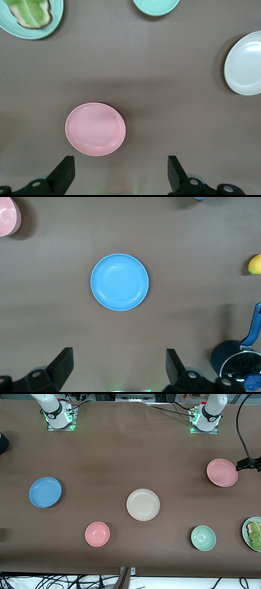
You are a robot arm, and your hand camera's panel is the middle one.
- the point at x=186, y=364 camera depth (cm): 63
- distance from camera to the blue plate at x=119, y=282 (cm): 56
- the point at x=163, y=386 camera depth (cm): 66
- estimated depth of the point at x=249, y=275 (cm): 55
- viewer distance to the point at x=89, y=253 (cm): 54
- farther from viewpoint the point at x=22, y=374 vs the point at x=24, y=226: point at x=22, y=374
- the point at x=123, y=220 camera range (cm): 52
